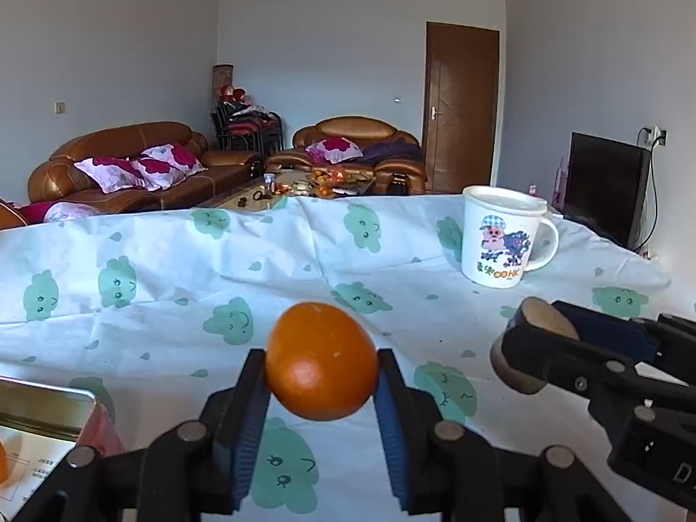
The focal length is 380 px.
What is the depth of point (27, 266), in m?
0.318
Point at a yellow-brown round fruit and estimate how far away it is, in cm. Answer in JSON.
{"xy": [322, 365], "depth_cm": 10.0}
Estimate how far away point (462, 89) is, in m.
3.767
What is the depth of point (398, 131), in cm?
379.3
